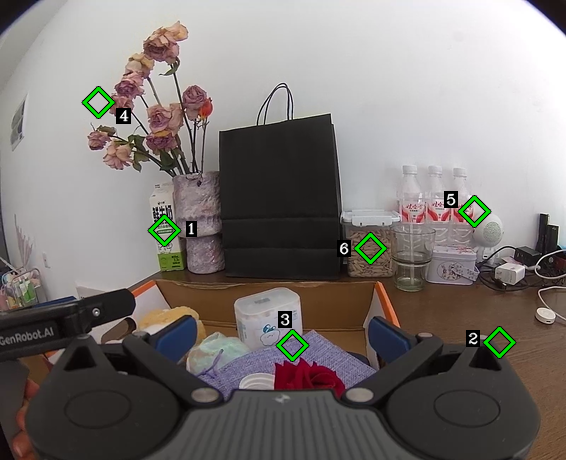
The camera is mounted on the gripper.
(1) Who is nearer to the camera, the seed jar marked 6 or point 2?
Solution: point 2
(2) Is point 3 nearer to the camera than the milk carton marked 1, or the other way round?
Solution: point 3
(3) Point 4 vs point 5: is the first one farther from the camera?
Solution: yes
